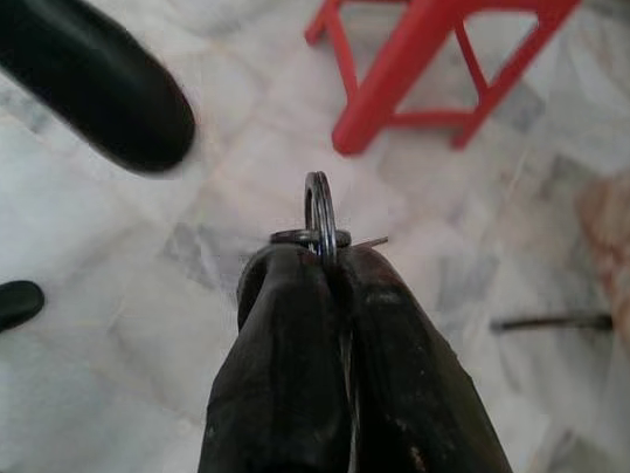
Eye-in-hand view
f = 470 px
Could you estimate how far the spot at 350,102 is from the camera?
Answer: 88.1 cm
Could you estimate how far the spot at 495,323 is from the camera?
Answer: 93.2 cm
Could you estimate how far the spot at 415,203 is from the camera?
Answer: 97.3 cm
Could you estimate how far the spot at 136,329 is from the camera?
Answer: 73.7 cm
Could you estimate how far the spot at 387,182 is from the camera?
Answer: 96.9 cm
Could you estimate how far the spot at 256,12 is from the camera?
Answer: 102.2 cm
